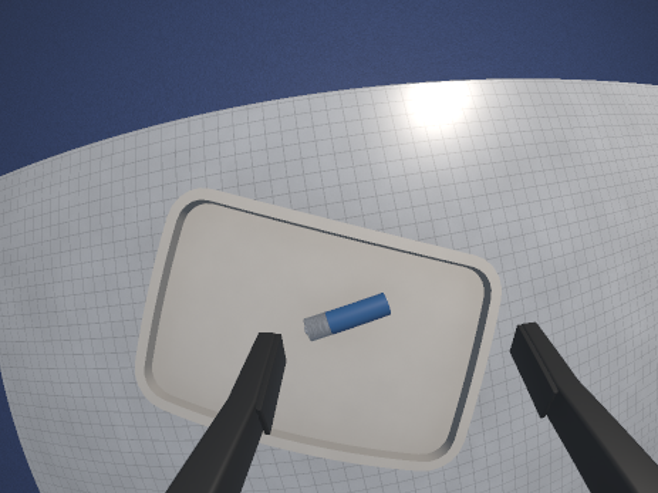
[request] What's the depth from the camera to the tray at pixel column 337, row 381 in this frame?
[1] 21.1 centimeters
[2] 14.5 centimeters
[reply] 1
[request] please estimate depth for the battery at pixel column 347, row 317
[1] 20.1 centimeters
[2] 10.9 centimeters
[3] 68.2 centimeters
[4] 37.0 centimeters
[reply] 1
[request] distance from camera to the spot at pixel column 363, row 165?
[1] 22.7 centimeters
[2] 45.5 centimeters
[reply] 1
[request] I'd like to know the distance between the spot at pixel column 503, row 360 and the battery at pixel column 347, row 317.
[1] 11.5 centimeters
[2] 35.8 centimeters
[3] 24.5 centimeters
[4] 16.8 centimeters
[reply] 1
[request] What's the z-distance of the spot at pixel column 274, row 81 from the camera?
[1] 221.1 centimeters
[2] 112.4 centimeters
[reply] 2
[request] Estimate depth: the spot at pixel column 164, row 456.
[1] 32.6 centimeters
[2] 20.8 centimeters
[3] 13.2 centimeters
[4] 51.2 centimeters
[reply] 2
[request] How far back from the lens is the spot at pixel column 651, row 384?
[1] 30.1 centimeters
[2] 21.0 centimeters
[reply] 2
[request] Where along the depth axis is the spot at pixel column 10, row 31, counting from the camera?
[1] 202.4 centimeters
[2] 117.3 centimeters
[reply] 2
